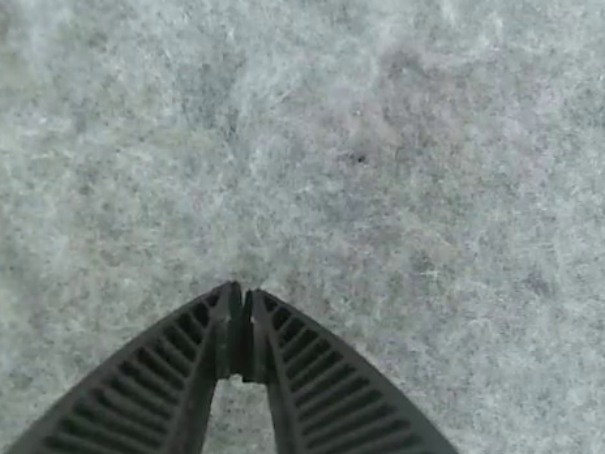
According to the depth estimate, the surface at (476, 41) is 16.8 cm from the camera.
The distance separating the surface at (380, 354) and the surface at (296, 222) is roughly 4.0 cm.
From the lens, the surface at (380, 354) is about 15.2 cm away.
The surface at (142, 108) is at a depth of 13.9 cm.
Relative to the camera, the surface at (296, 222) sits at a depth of 14.8 cm.
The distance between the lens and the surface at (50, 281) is 13.0 cm.
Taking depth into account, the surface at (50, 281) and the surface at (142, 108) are 4.5 cm apart.
